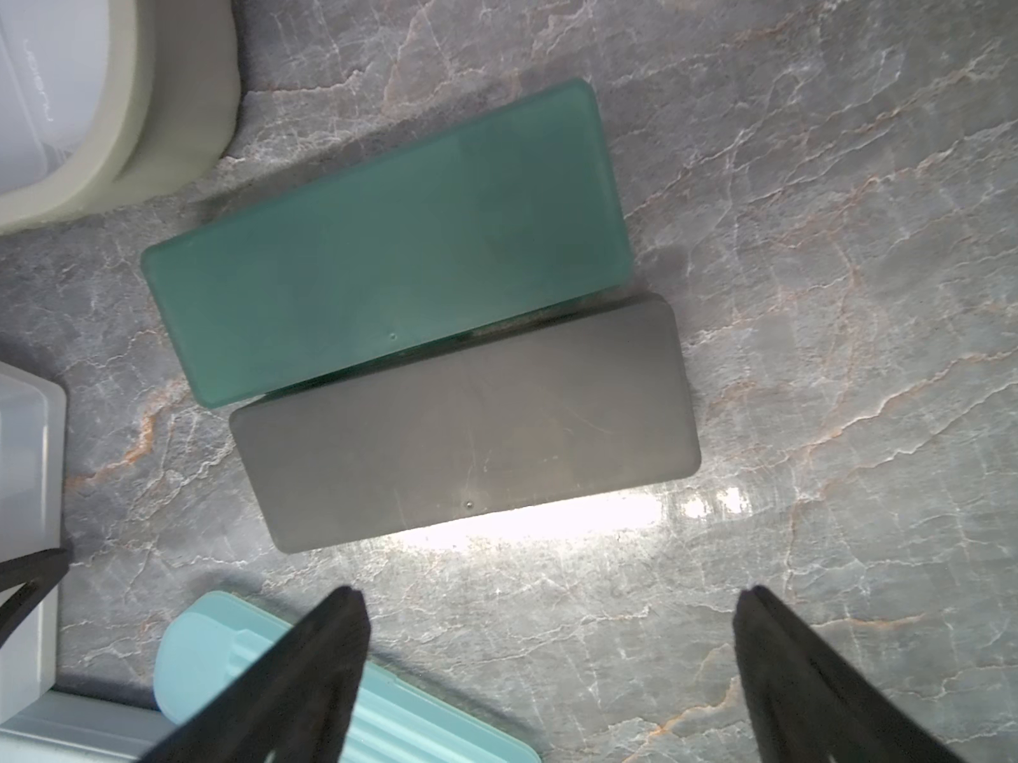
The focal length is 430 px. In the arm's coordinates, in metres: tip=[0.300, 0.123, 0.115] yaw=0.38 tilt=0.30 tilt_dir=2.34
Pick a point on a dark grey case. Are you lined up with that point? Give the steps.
Dark grey case: at (460, 422)
Spot straight below the gripper: (568, 472)
Offset right in the picture ≈ -0.044 m
Offset up in the picture ≈ 0.017 m
Picture right, in the arm's axes = (cos(yaw), sin(yaw)) = (cos(0.38), sin(0.38)) = (0.929, 0.371)
Picture up, in the arm's axes = (-sin(yaw), cos(yaw)) = (-0.371, 0.929)
Move = offset right * picture right + offset up * picture up = -0.044 * (0.929, 0.371) + 0.017 * (-0.371, 0.929) = (-0.047, -0.001) m
Goal = tip + move = (0.300, 0.123) + (-0.047, -0.001) = (0.253, 0.122) m
Distance to move = sqrt((-0.047)^2 + (-0.001)^2) = 0.047 m
Lined up (within 0.02 m)? 0.047 >= 0.02, so no
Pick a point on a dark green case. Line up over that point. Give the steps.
Dark green case: at (382, 245)
Spot straight below the gripper: (568, 472)
Offset right in the picture ≈ -0.071 m
Offset up in the picture ≈ 0.081 m
Picture right, in the arm's axes = (cos(yaw), sin(yaw)) = (cos(0.38), sin(0.38)) = (0.929, 0.371)
Picture up, in the arm's axes = (-sin(yaw), cos(yaw)) = (-0.371, 0.929)
Move = offset right * picture right + offset up * picture up = -0.071 * (0.929, 0.371) + 0.081 * (-0.371, 0.929) = (-0.096, 0.049) m
Goal = tip + move = (0.300, 0.123) + (-0.096, 0.049) = (0.204, 0.172) m
Distance to move = sqrt((-0.096)^2 + 0.049^2) = 0.108 m
Lined up before the move (within 0.02 m)? 0.108 >= 0.02, so no
